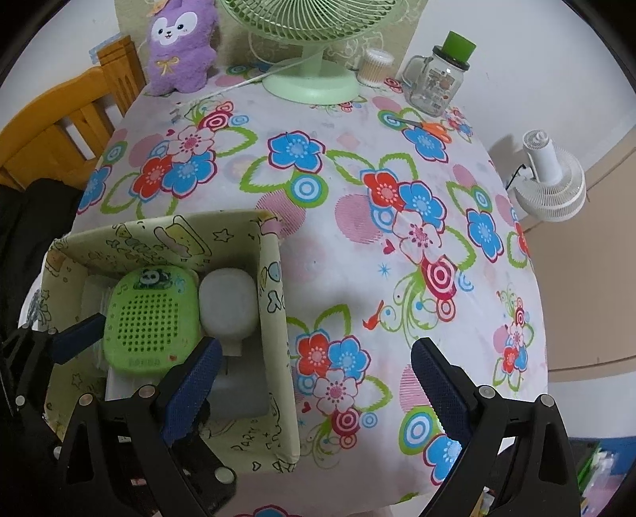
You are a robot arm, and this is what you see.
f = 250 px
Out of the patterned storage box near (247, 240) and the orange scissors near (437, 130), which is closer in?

The patterned storage box

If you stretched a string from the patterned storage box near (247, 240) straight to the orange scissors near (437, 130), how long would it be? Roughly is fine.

0.41 m

